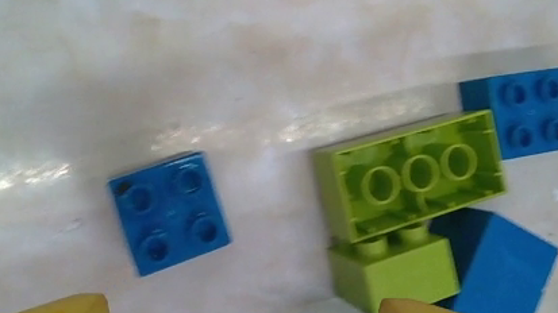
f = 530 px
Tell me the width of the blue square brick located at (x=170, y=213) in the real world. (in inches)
1.2in, roughly.
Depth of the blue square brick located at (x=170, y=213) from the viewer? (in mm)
Somewhere near 166mm.
